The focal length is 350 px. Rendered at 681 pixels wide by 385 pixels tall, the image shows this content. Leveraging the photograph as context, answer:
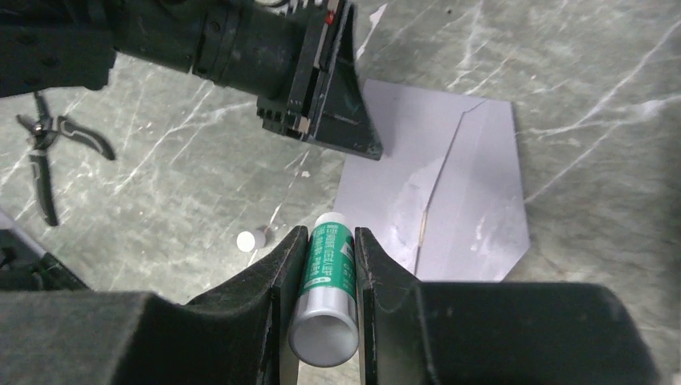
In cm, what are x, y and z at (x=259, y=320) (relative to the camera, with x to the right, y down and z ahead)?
(-1.7, 2.5, 6.7)

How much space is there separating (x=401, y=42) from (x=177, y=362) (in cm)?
32.5

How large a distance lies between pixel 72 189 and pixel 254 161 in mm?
261

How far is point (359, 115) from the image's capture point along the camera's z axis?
27.4 cm

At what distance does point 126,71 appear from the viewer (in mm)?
414

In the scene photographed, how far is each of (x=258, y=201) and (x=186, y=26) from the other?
192 mm

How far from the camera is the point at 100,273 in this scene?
0.413 metres

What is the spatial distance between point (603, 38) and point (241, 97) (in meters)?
0.328

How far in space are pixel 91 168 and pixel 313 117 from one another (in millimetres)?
347

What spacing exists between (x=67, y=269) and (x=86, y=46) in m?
0.389

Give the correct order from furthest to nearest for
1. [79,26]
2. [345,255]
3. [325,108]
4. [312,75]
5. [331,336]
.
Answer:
[325,108] > [312,75] > [79,26] > [345,255] > [331,336]

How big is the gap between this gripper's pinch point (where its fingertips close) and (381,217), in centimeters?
17.1

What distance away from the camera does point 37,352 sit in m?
0.030

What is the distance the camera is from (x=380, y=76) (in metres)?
0.323

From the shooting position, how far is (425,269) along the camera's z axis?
0.991ft

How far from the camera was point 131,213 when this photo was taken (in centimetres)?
40.3

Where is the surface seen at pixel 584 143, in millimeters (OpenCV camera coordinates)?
(188, -38, 273)

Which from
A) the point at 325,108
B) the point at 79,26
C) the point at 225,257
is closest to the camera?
the point at 79,26

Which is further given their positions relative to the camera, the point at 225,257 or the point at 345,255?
the point at 225,257

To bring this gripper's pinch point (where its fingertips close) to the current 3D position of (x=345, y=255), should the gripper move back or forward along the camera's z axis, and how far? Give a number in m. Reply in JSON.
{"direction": "back", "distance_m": 0.024}

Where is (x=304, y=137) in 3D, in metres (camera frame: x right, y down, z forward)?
(-0.029, -0.037, 0.243)

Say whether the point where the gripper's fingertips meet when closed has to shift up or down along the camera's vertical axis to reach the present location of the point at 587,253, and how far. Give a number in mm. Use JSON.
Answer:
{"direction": "down", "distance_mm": 31}

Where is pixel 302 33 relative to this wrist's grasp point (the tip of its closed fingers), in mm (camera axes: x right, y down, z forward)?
(-23, -120, 73)

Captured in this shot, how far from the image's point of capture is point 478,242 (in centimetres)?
29.1

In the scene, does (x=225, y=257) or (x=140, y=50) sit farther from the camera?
(x=225, y=257)

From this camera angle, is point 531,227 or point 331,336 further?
point 531,227

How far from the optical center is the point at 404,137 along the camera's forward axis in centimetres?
31.3
